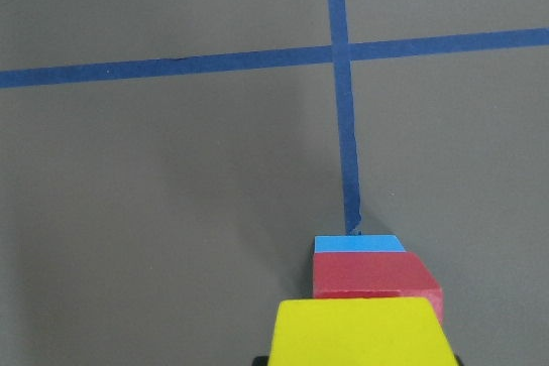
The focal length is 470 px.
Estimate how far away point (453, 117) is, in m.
0.274
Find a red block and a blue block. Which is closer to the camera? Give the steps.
Red block: at (357, 274), depth ≈ 19.4 cm
Blue block: at (346, 242), depth ≈ 26.2 cm
Compare the depths: 19.4 < 26.2
Closer to the camera: red block
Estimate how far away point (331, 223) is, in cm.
27.6
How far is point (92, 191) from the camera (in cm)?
27.6
